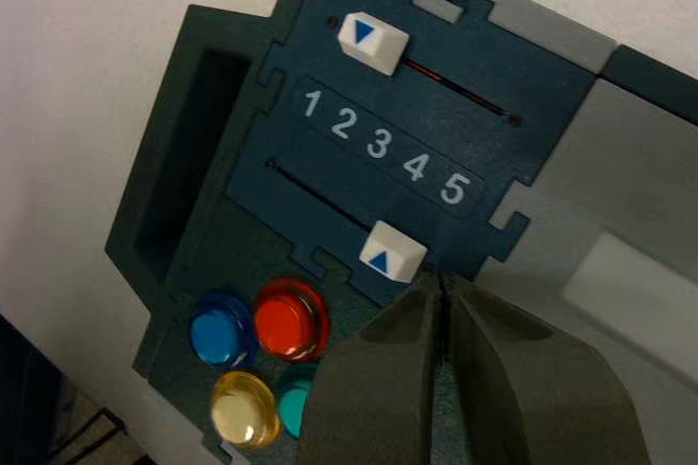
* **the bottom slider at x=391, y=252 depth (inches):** 5.5
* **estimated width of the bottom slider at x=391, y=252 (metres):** 0.019
